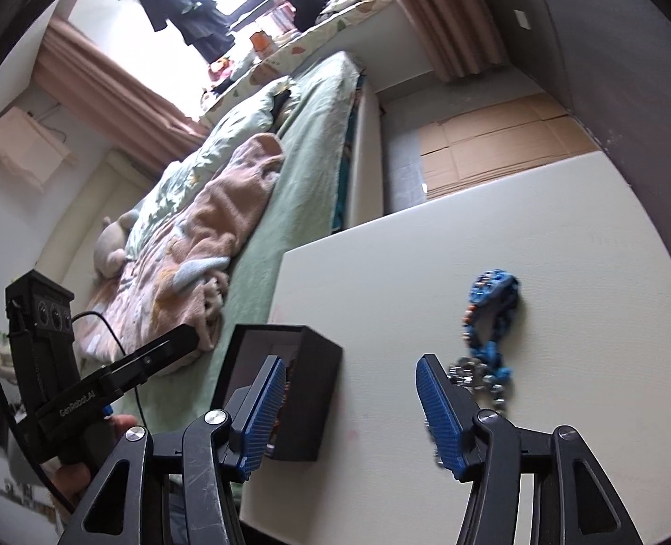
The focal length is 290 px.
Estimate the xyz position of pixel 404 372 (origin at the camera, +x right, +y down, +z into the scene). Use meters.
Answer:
(0.056, 0.082, 0.221)

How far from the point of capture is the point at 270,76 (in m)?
1.397

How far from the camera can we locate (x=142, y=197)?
78.14 inches

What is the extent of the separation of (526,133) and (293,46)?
1283mm

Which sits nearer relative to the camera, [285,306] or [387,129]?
[285,306]

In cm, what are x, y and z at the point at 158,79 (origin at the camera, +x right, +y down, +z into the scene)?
(-132.3, -144.8, 146.6)

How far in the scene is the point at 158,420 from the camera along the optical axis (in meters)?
0.414

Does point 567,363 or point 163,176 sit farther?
point 163,176

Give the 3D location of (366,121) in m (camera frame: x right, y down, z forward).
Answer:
(0.114, -0.595, 1.014)

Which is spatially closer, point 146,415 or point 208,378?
point 208,378

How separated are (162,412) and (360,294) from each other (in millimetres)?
437

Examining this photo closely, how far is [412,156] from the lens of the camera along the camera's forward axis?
1.102 m

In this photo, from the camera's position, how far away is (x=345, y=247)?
34.3 centimetres

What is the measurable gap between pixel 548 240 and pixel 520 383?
0.124 m

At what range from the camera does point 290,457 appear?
195 millimetres

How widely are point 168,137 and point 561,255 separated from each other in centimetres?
224.4

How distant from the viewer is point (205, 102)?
1750 millimetres

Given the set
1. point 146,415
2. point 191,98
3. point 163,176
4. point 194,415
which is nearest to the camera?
point 194,415

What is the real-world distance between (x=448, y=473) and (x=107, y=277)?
1759mm

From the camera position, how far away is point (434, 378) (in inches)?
3.65

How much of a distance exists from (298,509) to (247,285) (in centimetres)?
32.1

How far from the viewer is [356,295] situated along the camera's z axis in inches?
11.65

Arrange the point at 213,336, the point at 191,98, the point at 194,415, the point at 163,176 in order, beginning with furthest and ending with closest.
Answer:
the point at 191,98 → the point at 163,176 → the point at 213,336 → the point at 194,415
